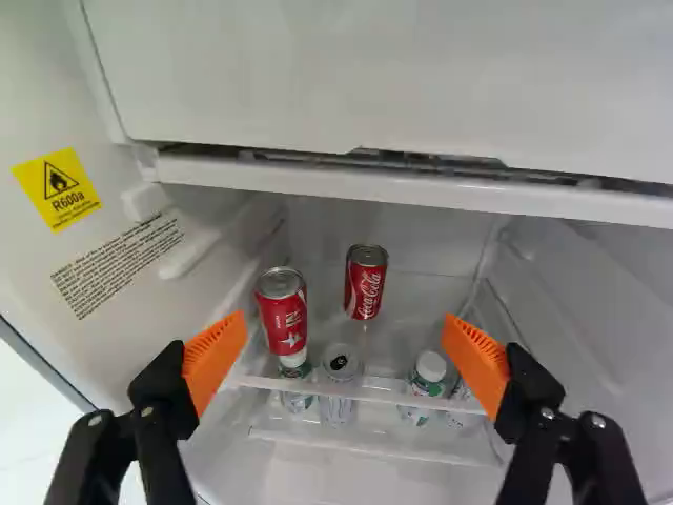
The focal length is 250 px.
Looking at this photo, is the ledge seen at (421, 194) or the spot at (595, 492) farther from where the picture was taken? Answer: the ledge seen at (421, 194)
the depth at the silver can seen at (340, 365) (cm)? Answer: about 34 cm
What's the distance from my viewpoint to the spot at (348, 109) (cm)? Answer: about 12 cm
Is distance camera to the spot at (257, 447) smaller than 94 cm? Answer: yes
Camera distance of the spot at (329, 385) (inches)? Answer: about 12 in
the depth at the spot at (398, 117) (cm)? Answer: about 12 cm
